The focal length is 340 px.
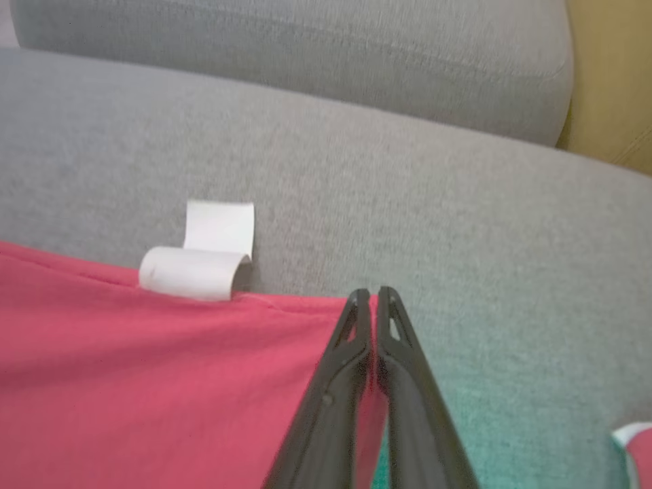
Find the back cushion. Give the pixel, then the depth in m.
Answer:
(287,60), 0.293 m

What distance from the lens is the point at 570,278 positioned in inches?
5.25

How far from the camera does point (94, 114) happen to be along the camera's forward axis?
17.3 cm

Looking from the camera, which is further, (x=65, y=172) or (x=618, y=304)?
(x=65, y=172)

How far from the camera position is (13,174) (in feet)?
0.485

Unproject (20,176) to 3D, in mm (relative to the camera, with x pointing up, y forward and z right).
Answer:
(27, 148, -122)

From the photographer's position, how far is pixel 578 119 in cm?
30.8

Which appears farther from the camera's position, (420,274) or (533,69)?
(533,69)

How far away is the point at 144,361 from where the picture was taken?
108mm

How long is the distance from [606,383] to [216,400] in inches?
5.49

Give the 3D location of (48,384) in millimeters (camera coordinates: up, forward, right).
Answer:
(-42, 104, -82)

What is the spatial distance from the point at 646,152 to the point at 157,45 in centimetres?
42.6

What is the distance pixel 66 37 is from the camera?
32.1cm

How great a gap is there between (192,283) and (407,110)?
0.249 metres

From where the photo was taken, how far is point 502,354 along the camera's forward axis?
0.114 meters

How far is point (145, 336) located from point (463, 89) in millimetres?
290

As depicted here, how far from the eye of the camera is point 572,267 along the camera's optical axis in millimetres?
137

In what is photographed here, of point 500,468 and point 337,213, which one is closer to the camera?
point 500,468
